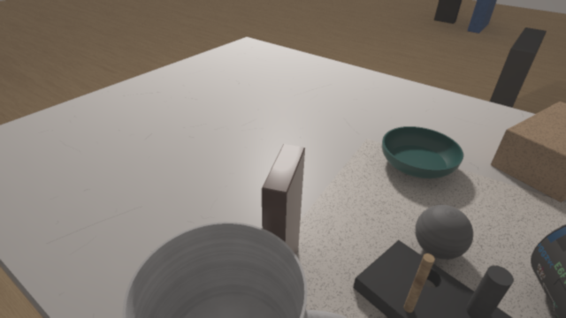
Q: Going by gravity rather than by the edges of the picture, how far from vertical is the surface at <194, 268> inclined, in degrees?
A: 4
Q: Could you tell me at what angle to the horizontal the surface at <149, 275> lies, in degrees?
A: 89
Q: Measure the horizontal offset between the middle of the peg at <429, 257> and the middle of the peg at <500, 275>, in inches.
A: 1.8
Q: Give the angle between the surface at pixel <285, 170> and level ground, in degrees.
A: 0
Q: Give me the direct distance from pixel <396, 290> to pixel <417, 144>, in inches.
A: 8.3
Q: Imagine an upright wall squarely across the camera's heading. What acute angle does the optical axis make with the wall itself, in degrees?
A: 54
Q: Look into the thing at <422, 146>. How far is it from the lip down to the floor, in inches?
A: 0.7
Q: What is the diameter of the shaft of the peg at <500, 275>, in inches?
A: 0.6
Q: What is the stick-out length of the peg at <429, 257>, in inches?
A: 2.1
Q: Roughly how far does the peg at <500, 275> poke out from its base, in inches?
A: 1.6
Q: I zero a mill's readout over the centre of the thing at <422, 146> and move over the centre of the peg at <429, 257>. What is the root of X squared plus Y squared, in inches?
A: 7.5
